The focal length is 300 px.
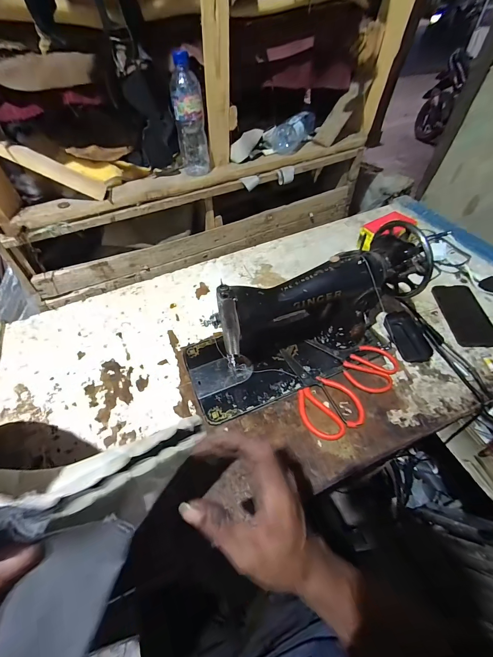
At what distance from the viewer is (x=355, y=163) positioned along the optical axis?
91.5 centimetres

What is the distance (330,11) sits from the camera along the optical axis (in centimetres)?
70.9

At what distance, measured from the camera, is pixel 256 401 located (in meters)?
0.522

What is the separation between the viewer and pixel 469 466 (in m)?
0.563

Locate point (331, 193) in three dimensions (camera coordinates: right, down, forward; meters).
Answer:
(0.271, -0.430, 0.941)

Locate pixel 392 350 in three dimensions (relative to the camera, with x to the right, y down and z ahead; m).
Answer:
(0.282, 0.043, 0.574)

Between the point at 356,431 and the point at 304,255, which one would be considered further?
the point at 304,255

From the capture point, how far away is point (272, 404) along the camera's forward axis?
1.695ft

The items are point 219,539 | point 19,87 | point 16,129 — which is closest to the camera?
point 219,539

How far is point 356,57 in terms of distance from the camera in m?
0.776

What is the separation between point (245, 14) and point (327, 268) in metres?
0.582

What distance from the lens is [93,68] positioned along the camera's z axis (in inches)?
22.13

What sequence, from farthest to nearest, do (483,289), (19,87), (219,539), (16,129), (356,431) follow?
(16,129) → (483,289) → (19,87) → (356,431) → (219,539)

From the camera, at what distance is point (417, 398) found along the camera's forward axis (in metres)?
0.514

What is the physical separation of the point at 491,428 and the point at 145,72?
1002 millimetres

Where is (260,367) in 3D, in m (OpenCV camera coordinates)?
(0.027, 0.074, 0.564)

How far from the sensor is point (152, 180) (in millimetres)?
707

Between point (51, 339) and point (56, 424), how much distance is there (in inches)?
8.27

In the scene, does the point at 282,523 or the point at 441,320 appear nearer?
the point at 282,523

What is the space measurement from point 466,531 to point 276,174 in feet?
3.178

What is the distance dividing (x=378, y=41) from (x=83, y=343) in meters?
1.015

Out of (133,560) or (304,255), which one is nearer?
(133,560)

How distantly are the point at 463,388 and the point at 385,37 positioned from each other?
2.785ft
